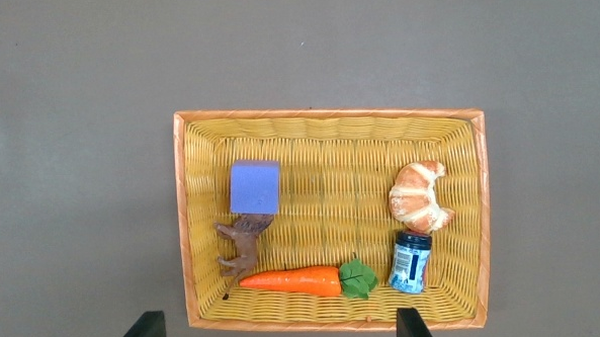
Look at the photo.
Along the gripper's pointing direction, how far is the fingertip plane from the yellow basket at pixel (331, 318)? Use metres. 0.337 metres ahead.
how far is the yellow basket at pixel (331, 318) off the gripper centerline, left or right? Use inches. Approximately 1.7 inches right.
